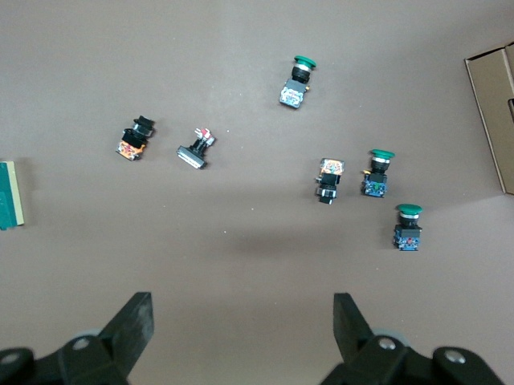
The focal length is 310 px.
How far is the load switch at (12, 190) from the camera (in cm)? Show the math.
Real size ~ 12.1 cm
Opposite edges: (12, 161), (12, 227)
Size in pixels = 227 - 161 = 66 px
Depth = focal length * real size / size in pixels = 310 * 12.1 / 66 = 56.8 cm
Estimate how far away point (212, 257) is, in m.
0.583
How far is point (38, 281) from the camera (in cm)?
61.1
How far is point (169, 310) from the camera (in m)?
0.608
